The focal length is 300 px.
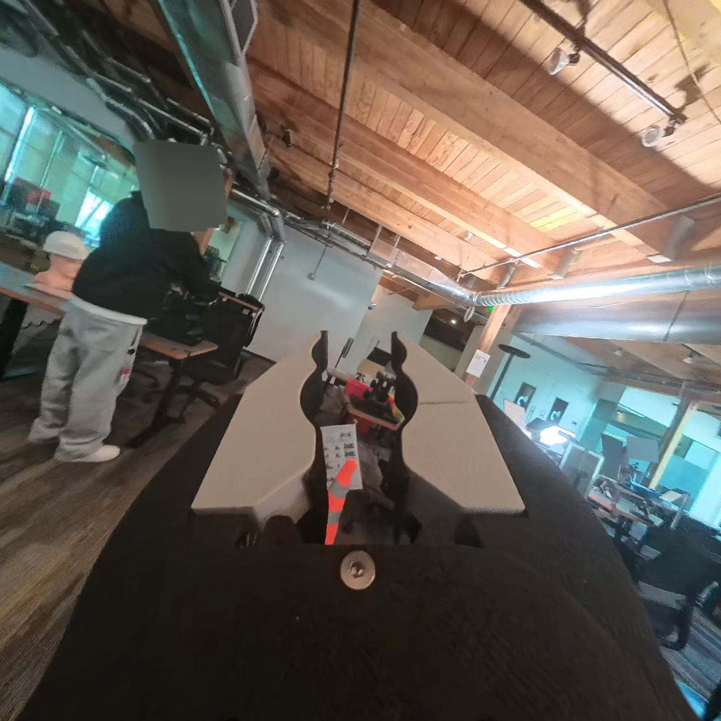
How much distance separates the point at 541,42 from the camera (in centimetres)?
197.0

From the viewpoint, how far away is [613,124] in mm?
2264

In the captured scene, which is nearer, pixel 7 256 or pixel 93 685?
pixel 93 685

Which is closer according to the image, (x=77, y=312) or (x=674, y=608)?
(x=77, y=312)

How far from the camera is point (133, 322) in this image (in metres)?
1.527

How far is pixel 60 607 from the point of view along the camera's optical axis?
39.82 inches

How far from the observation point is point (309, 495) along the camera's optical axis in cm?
7.2

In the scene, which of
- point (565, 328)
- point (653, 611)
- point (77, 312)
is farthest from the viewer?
point (565, 328)

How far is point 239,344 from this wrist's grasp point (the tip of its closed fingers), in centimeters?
310.1

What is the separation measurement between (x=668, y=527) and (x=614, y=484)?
3.164 feet

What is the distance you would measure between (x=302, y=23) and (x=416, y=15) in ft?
2.656

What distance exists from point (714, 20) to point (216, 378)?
11.153 feet

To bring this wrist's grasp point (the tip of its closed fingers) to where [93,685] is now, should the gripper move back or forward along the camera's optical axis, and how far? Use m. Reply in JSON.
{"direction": "back", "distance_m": 0.114}

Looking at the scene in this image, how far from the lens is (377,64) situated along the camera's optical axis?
222.9 cm

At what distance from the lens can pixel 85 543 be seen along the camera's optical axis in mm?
1241

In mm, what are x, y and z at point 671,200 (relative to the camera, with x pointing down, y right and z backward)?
(-1410, 2746, -2670)

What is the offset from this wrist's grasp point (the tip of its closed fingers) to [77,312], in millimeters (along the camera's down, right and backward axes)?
(-216, -1359, -1300)

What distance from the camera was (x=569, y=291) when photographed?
339.1 cm

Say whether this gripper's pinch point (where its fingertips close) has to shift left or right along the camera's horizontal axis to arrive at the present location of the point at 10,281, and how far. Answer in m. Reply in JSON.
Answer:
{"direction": "left", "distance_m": 2.127}

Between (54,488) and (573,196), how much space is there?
4001 millimetres

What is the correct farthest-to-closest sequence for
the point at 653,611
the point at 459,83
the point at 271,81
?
the point at 271,81 → the point at 459,83 → the point at 653,611

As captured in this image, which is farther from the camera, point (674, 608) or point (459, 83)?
point (459, 83)

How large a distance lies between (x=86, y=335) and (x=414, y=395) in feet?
6.264

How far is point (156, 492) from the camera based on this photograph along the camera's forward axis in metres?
0.067

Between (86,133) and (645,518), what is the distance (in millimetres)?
8362

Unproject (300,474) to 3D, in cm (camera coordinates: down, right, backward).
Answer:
(2.7, -1.4, -7.0)

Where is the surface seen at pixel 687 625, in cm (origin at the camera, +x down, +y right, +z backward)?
(142.5, 175.6, -162.7)
